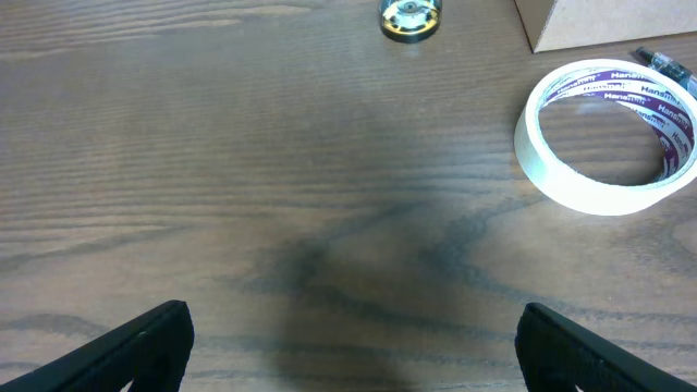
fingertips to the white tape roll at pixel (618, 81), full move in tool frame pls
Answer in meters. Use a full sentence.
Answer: The fingertips will meet the white tape roll at pixel (618, 81) after a gripper-frame move of 0.159 m right, 0.042 m up and 0.147 m forward.
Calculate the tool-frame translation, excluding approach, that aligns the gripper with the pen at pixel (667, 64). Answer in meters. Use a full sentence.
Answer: The alignment correction needed for the pen at pixel (667, 64) in the gripper frame is 0.197 m right and 0.050 m up.
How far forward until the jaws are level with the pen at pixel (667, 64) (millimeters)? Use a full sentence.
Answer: The axial distance from the jaws to the pen at pixel (667, 64) is 162 mm.
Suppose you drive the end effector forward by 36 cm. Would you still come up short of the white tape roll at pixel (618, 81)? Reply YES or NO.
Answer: NO
